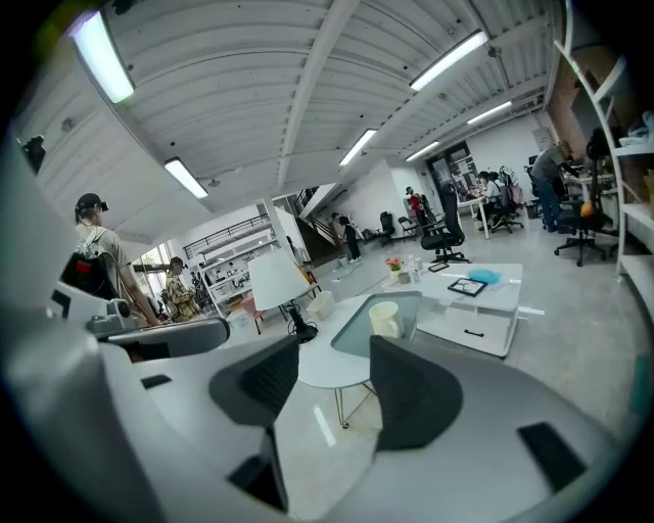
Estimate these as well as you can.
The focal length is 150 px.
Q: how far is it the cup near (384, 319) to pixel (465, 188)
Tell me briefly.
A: Just about 3.36 meters.
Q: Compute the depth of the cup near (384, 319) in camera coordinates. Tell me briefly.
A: Depth: 0.36 meters.
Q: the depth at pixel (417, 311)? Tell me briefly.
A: 0.46 meters or so.
